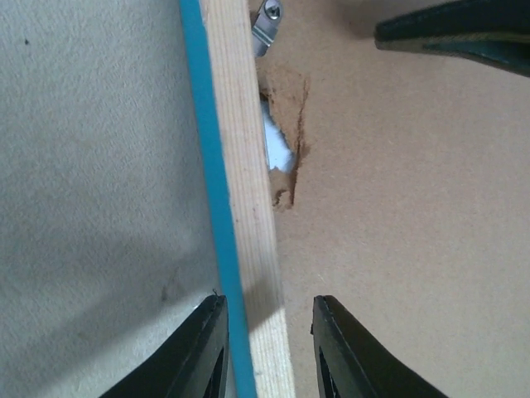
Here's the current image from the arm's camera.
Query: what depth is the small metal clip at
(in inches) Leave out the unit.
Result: 4.3
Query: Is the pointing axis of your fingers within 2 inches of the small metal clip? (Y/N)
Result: N
